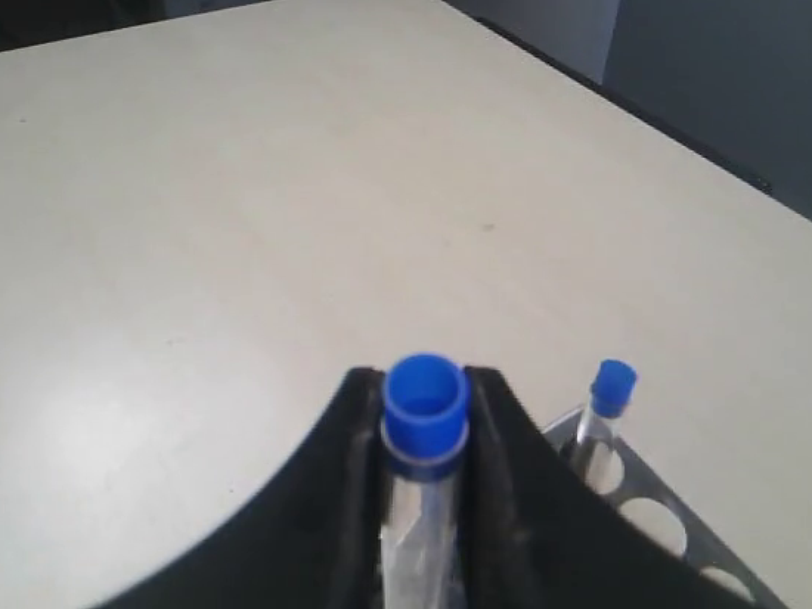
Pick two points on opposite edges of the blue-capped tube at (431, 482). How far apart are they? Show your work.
Real span ≈ 1.0 cm
Edge pixels: (389, 481), (459, 484)
Span in the image = √((459 - 389)² + (484 - 481)²) = 70 px
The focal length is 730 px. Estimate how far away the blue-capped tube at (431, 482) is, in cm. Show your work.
Depth = focal length · real span / span in the image = 730 · 1.0 / 70 = 10.4 cm
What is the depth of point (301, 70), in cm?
62.5
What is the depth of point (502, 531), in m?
0.074
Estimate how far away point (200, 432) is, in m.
0.343
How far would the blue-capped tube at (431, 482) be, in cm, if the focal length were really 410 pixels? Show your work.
Depth = focal length · real span / span in the image = 410 · 1.0 / 70 = 5.9 cm
